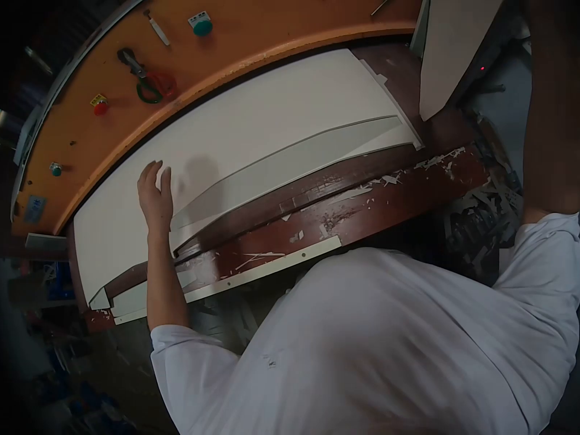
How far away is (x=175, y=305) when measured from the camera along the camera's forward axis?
34.3 centimetres

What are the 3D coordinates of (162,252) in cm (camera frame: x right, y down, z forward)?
(-23.7, 6.1, 35.9)

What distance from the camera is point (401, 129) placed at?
41.0cm

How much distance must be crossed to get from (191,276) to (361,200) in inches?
17.26

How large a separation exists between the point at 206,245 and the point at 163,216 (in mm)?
132

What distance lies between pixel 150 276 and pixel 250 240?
227 mm

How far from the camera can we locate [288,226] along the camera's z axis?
0.465 metres

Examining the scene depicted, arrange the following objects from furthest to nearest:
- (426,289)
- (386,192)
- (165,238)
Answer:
(386,192) → (165,238) → (426,289)

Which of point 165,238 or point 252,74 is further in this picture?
point 252,74

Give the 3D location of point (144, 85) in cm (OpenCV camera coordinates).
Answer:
(-35.6, -31.4, 37.5)

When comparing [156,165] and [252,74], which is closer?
[156,165]

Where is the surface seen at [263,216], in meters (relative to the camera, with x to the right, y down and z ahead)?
(-0.055, -0.001, 0.455)

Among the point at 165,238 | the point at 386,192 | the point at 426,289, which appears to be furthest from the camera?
the point at 386,192

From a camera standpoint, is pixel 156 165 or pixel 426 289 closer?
pixel 426 289

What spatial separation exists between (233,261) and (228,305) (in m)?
1.161

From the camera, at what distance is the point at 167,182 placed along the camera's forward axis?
1.298 ft

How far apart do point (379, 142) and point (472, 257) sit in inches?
27.92

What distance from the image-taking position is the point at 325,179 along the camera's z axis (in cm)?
43.4

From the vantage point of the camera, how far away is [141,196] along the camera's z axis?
37.5 cm

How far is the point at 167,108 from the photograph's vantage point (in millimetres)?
467

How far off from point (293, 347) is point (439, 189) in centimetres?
43.4

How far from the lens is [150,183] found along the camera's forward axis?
0.378m

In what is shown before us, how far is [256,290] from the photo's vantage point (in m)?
1.406
